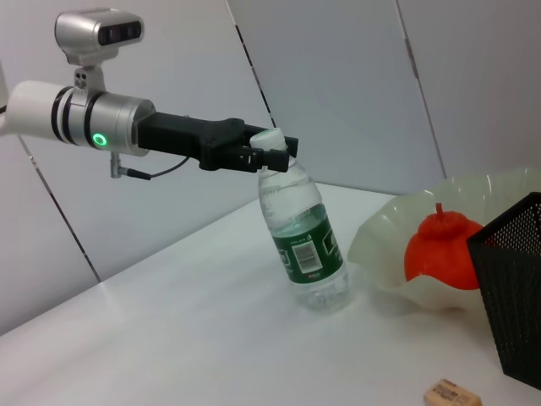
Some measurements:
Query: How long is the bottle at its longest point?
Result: ~14.6 cm
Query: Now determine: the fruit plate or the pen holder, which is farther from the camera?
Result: the fruit plate
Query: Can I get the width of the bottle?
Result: ~5.8 cm
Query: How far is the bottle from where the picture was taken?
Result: ~48.5 cm
